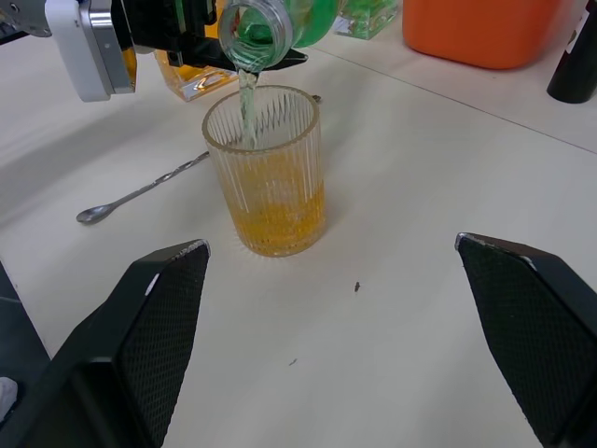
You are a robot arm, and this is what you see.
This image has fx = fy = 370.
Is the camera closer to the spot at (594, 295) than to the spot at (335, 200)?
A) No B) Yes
B)
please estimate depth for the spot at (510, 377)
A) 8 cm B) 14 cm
A)
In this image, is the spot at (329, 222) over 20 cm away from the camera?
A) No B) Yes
B)
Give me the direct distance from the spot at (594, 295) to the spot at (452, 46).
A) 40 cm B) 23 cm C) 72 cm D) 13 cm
A)
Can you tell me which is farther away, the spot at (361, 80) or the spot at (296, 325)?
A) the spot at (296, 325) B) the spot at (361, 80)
B)
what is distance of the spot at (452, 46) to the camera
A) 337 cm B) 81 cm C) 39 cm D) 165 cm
C)
